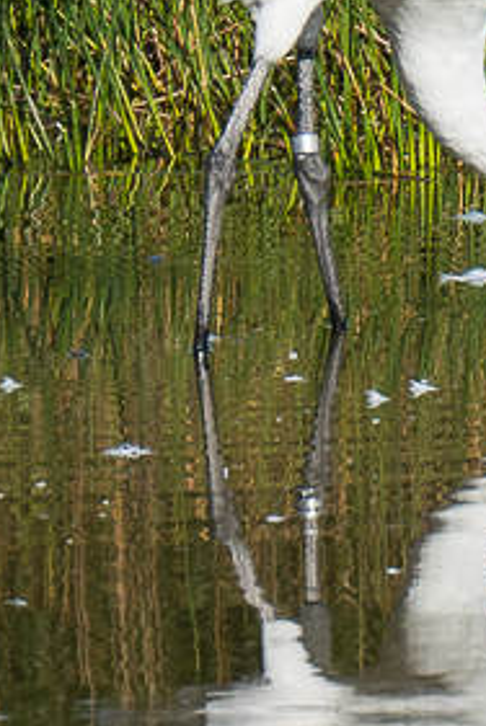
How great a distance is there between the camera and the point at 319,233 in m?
12.8

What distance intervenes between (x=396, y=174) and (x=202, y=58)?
0.95 meters

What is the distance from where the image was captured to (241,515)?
343 inches

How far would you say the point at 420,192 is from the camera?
17.2 metres

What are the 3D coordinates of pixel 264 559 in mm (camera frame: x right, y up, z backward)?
(39, -345, -8158)

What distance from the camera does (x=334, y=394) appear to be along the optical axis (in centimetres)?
1073

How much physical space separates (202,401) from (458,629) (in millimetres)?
3383

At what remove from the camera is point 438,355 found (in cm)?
1148

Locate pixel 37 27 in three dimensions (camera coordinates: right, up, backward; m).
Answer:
(-0.82, 1.34, -18.59)

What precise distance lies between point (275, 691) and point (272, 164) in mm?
12350

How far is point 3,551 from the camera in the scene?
8192mm

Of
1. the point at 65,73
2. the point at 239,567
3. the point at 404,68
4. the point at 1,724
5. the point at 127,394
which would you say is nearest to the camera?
the point at 1,724

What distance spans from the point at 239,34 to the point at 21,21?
1.14 m

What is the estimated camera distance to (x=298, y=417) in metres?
10.3

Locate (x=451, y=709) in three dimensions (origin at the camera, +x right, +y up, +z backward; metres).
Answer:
(0.29, -0.49, -6.57)

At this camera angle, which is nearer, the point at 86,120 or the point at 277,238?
the point at 277,238

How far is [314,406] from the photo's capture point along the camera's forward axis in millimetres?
10523

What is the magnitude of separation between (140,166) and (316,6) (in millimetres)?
5834

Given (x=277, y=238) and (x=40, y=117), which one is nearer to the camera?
(x=277, y=238)

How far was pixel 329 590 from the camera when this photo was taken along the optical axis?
7.77m

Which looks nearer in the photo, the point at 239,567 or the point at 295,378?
the point at 239,567

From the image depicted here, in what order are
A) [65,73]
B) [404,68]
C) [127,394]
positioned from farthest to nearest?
[65,73], [404,68], [127,394]

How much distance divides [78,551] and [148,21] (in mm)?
10548
